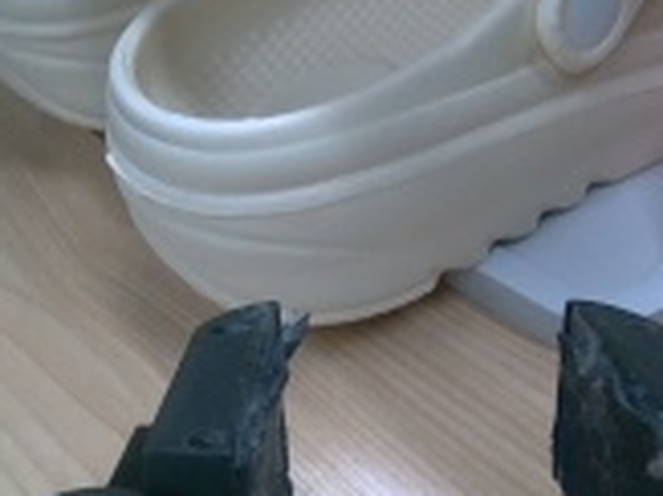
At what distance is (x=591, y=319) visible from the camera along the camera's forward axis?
0.10 m

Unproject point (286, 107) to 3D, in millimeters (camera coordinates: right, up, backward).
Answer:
(-11, 34, -221)

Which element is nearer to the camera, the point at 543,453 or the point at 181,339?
the point at 543,453

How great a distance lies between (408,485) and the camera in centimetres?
18.6

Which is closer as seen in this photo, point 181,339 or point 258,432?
point 258,432

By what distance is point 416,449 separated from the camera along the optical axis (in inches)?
7.59

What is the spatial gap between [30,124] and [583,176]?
0.19m

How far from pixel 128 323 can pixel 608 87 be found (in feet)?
0.43

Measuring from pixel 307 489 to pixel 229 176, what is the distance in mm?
69

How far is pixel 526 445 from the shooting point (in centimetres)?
18.9

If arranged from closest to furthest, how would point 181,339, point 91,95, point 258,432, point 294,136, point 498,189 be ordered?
point 258,432 → point 294,136 → point 498,189 → point 181,339 → point 91,95

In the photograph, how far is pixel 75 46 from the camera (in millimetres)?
241

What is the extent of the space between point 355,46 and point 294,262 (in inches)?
2.80

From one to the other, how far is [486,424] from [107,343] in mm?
100

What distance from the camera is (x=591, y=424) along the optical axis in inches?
3.66

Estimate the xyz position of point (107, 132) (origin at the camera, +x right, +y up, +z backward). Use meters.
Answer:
(-0.049, 0.025, -0.198)

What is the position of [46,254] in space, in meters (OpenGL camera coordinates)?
(-0.082, -0.002, -0.257)

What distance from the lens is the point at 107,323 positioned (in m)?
0.23

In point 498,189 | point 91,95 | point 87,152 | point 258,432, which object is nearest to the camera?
point 258,432

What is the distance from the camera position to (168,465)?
0.07 metres

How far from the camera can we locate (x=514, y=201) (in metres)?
0.20

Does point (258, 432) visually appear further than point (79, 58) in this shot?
No
